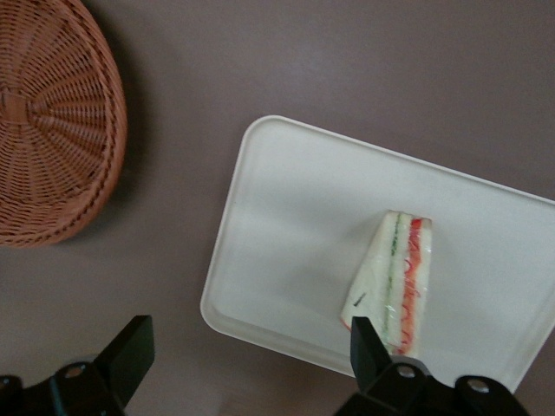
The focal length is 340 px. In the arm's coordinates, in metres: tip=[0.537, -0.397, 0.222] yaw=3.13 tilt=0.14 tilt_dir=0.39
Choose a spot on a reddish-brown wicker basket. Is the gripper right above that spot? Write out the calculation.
Reddish-brown wicker basket: at (62, 104)
Spot straight below the gripper: (292, 217)
Offset right in the image ~ -0.245 m
Offset up in the image ~ 0.124 m
Image right, in the arm's axes = (cos(yaw), sin(yaw)) = (cos(3.13), sin(3.13)) = (-1.000, 0.012)
Image up, in the arm's axes = (-sin(yaw), cos(yaw)) = (-0.012, -1.000)
Move = offset right * image right + offset up * image up = -0.245 * (-1.000, 0.012) + 0.124 * (-0.012, -1.000) = (0.244, -0.127) m
Target = tip + move = (0.537, -0.397) + (0.244, -0.127) = (0.781, -0.524) m
Length of the move = sqrt(0.244**2 + (-0.127)**2) = 0.275 m
Lined up (within 0.02 m)? 0.275 >= 0.02, so no
